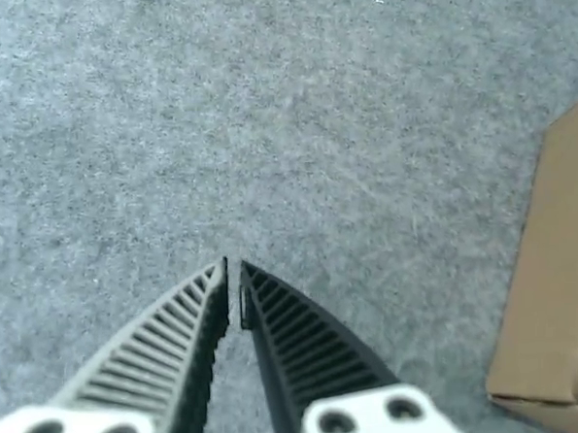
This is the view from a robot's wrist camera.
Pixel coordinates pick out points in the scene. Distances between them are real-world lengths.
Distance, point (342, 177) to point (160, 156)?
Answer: 9.1cm
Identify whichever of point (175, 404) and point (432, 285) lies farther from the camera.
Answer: point (432, 285)
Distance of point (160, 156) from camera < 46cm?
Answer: yes
